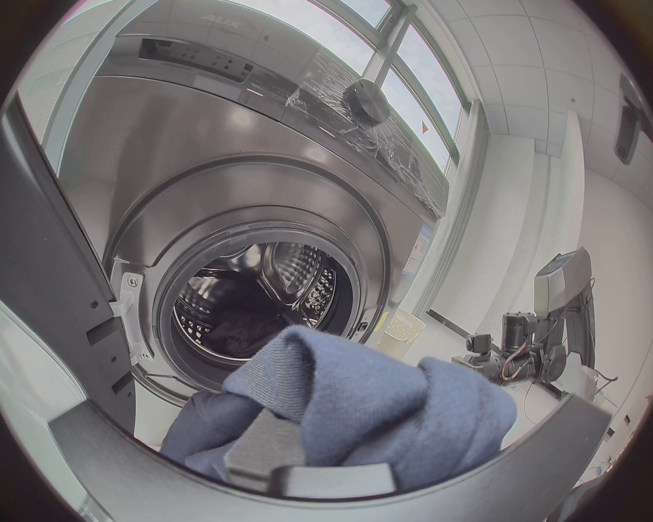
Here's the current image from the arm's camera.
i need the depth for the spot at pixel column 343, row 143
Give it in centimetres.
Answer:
17.3 centimetres.
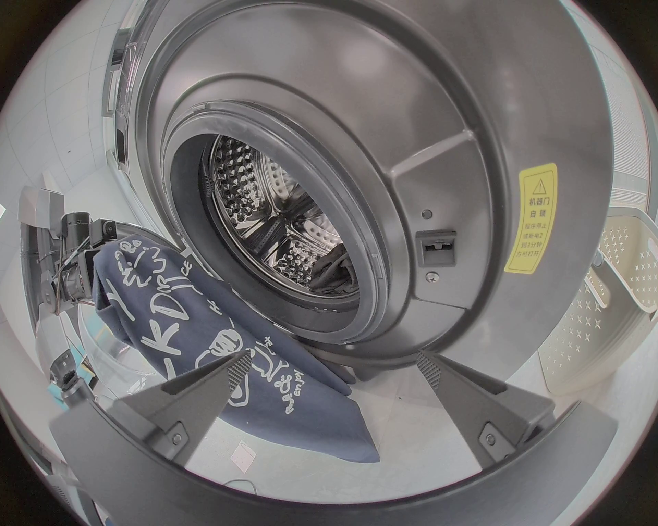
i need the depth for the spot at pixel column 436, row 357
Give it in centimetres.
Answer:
7.9 centimetres.
